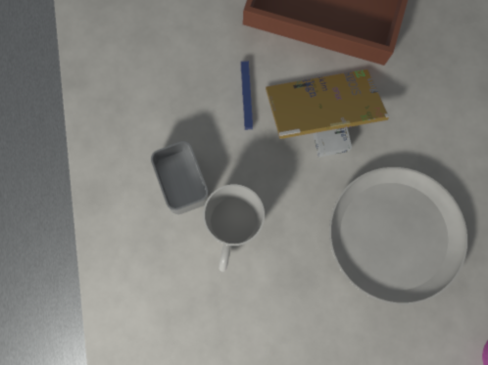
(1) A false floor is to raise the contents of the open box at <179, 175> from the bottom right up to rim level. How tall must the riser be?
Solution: 0.039m
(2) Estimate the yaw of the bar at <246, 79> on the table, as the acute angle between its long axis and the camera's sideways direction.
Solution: 87°
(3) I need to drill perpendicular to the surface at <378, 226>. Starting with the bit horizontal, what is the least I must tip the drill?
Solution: 90°
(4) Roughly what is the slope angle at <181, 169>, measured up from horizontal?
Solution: 0°
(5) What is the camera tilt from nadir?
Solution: 11°
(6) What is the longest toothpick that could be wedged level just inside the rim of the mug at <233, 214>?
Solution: 0.068m
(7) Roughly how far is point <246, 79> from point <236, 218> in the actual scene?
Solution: 0.188m
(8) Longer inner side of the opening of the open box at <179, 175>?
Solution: 0.076m
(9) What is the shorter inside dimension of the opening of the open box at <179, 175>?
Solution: 0.049m
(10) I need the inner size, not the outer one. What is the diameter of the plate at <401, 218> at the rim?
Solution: 0.166m
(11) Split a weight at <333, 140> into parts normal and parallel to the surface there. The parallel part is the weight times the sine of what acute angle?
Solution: 0°
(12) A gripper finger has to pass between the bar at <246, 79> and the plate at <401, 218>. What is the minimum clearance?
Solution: 0.143m
